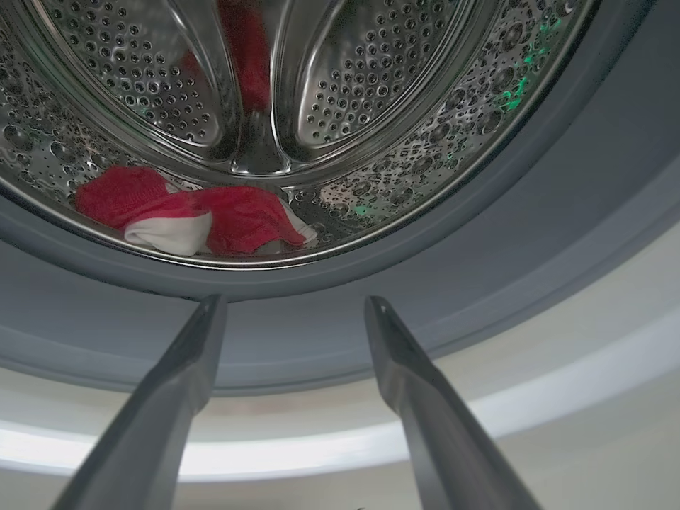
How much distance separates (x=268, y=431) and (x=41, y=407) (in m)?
0.11

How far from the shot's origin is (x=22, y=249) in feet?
0.45

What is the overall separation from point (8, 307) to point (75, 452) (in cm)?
9.8

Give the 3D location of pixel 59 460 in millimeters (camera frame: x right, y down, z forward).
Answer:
(-147, 108, 157)

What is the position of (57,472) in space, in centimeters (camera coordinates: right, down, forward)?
(-14.8, 11.4, 15.6)

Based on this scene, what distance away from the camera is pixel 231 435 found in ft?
0.61

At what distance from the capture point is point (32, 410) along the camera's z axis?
0.461 ft

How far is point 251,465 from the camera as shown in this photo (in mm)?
185

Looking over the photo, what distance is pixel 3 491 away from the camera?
15.3cm

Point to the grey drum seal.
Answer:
[302,333]

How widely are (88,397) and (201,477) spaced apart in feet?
0.27

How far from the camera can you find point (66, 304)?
130mm

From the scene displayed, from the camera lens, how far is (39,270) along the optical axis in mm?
134

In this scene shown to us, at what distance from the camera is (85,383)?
12.5 centimetres
